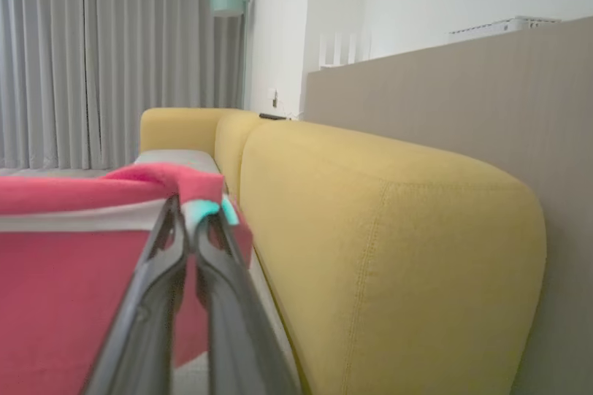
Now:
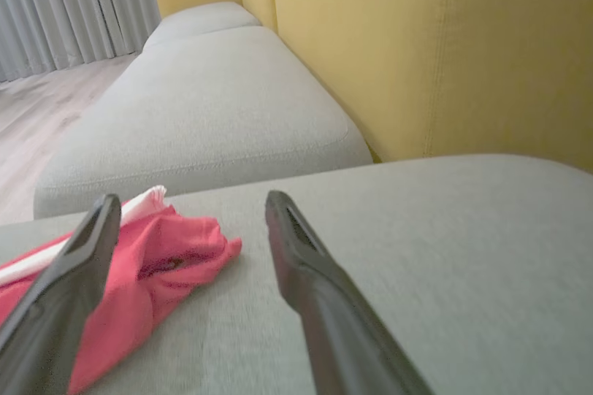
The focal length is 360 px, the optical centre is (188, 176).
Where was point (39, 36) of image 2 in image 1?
[22, 135]
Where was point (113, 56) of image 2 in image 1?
[87, 168]
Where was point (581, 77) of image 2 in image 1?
[463, 357]
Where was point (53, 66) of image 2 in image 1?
[27, 164]
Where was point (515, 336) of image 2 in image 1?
out of view
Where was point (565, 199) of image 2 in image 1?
out of view
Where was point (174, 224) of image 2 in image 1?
out of view
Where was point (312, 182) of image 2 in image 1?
out of view
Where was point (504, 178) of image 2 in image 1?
out of view
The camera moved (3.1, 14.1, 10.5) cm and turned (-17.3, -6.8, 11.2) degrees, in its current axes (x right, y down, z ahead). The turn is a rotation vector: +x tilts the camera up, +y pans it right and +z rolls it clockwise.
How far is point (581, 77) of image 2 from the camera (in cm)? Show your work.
Same point in image 1: (463, 357)
Lens distortion: too large to triangulate
Estimated depth ≈ 40.6 cm
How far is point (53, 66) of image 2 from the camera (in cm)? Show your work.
Same point in image 1: (27, 164)
Lens distortion: small
Without the rotation = (27, 164) rotated by (17.3, 6.8, -11.2) degrees = (60, 83)
Shift in y = 83 − 66 = 17 px
Pixels from centre = 83 − 176 = -93 px
Depth = (focal length × move down − pixels from centre × move ahead) / shift = (360 × 14.1 − (-93) × 10.5) / 17 = (5076 − (-976.5)) / 17 = 6052.5 / 17 = 356.0 cm
